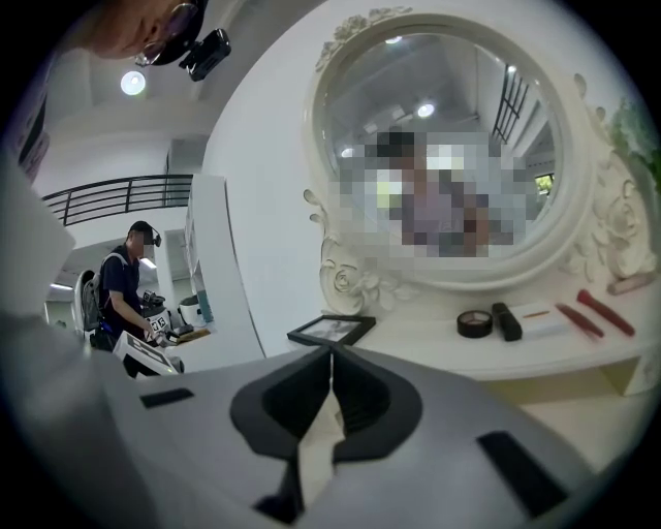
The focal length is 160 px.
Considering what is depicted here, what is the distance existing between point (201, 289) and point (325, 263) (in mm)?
1504

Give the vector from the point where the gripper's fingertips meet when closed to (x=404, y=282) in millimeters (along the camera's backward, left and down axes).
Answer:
(-147, -131, -24)

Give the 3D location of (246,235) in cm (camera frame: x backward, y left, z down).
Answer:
(-80.5, 48.1, -17.3)

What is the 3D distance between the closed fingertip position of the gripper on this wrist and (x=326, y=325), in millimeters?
230

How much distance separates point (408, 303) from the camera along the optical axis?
0.25m

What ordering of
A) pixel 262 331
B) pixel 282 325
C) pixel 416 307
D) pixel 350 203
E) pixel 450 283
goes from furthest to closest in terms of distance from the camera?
1. pixel 262 331
2. pixel 282 325
3. pixel 350 203
4. pixel 416 307
5. pixel 450 283

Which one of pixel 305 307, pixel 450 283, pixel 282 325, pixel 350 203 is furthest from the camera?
pixel 282 325

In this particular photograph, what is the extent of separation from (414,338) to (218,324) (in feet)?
3.66

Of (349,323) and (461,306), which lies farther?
(349,323)

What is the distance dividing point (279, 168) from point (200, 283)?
136.8 cm

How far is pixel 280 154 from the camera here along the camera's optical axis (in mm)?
481

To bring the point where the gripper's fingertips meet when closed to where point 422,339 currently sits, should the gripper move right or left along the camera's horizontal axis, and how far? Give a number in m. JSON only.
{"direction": "right", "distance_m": 0.139}

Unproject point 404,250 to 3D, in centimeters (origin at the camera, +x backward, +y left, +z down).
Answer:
(-23.1, -11.3, -2.4)

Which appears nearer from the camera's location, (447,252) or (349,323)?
(447,252)

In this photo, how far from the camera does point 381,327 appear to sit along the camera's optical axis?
0.895 feet

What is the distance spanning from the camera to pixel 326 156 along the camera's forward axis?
1.026 ft

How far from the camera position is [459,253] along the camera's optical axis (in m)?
0.20

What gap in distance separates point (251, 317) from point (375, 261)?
106.8 centimetres

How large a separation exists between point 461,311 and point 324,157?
0.40 m

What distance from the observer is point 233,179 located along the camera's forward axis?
852 millimetres

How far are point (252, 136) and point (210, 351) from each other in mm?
1283

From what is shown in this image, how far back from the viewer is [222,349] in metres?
0.84

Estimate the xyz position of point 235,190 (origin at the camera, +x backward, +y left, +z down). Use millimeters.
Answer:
(-847, 611, -479)

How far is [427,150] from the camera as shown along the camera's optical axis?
20.8 cm

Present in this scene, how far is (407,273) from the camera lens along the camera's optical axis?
0.24 meters

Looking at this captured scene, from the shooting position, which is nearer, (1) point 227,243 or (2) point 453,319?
(2) point 453,319

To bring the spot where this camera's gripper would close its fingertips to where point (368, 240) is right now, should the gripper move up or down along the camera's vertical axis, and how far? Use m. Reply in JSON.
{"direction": "up", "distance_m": 0.098}
